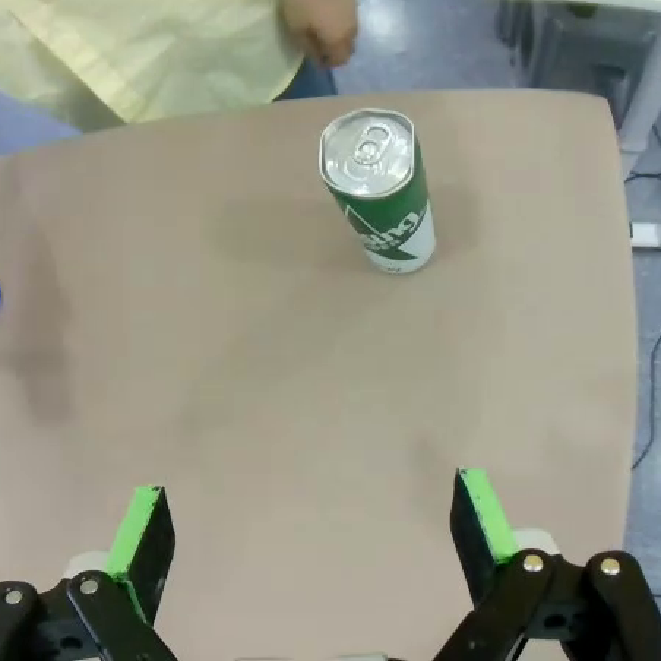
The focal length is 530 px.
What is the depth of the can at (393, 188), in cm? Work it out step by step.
Physical size ≈ 4.8 cm
Opposite edges: (336, 200), (425, 182)
Size in pixels = √((425 − 336)² + (200 − 182)²) = 91 px
Distance = focal length × physical size ÷ size in pixels = 530 × 4.8 ÷ 91 = 28.0 cm
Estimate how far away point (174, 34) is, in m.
0.436
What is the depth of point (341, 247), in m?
0.389
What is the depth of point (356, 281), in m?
0.381
